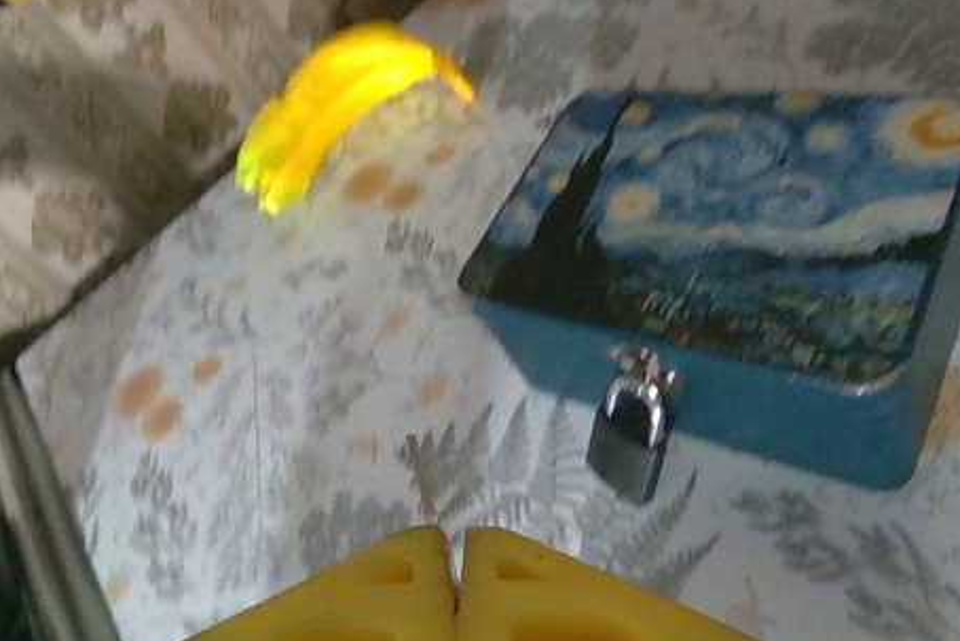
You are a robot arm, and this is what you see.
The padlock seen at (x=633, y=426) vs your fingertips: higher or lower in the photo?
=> higher
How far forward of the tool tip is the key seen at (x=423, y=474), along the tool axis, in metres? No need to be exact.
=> 0.24 m
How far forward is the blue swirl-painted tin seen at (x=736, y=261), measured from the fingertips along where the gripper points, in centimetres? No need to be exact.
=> 20 cm
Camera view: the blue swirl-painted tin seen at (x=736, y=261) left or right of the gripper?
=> right
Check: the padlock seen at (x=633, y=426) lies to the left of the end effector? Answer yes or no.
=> no
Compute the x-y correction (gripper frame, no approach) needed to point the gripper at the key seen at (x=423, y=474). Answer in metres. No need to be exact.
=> left by 0.01 m / down by 0.18 m
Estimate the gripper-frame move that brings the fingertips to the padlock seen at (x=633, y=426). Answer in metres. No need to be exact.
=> right by 0.07 m / down by 0.12 m / forward by 0.19 m
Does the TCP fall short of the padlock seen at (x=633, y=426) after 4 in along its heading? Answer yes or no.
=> yes
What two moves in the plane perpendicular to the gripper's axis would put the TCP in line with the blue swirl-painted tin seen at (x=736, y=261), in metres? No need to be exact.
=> right by 0.10 m / down by 0.05 m
